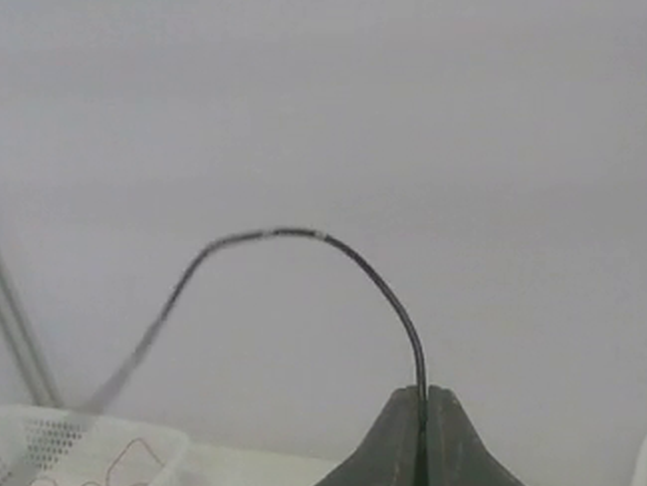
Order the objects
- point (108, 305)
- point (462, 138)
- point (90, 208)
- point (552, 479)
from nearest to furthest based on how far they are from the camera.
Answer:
point (462, 138) < point (552, 479) < point (90, 208) < point (108, 305)

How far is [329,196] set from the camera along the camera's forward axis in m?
0.88

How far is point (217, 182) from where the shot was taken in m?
0.93

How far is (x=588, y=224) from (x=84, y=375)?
79.1 cm

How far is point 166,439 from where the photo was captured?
1.02 meters

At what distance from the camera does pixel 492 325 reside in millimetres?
872

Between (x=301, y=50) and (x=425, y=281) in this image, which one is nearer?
(x=301, y=50)

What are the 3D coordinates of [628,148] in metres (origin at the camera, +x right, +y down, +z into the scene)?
(0.290, -0.092, 0.720)

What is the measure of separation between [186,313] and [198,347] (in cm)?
5.4

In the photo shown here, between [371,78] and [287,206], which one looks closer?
[371,78]

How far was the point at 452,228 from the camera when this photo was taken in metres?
0.83

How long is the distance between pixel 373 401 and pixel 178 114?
16.68 inches

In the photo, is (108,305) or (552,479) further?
(108,305)

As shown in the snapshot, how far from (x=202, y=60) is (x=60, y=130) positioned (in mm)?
233

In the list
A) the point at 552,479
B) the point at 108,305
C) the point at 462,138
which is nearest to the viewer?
the point at 462,138

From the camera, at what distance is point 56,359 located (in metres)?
1.21

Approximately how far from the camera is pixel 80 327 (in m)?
1.15

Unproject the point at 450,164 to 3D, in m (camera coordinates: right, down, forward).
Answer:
(0.132, -0.082, 0.803)

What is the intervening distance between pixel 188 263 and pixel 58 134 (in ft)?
0.71

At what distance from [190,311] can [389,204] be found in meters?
0.34

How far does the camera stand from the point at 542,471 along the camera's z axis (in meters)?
0.94

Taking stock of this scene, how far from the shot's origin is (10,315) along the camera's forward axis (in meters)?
1.17

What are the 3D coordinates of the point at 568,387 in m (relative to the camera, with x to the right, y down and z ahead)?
(0.285, 0.167, 0.869)
